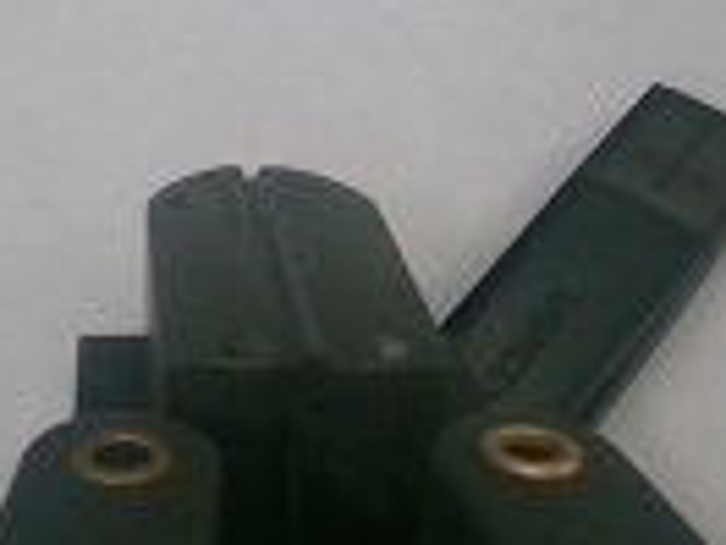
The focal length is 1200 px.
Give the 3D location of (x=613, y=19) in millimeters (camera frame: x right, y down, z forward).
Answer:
(29, -30, 150)

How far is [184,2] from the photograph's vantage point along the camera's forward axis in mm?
153

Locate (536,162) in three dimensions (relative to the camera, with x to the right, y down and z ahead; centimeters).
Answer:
(1.9, -1.2, 13.9)

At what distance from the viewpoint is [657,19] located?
0.150 metres

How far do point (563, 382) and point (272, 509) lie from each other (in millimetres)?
42

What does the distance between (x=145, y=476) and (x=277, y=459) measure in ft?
0.043

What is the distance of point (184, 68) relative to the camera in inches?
5.81

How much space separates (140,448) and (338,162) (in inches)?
2.80

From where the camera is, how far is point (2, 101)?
0.145 meters

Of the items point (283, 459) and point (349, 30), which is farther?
point (349, 30)

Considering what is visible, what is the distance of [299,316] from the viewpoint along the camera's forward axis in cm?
8.8

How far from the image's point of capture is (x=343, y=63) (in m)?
0.147

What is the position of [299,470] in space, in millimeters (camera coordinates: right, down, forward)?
(-5, 13, 81)

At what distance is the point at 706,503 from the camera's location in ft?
0.387

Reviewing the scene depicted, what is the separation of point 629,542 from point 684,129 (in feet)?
0.238

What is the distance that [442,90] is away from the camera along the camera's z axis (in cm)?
14.5

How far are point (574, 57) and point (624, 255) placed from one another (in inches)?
1.34

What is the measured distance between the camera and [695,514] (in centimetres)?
11.7
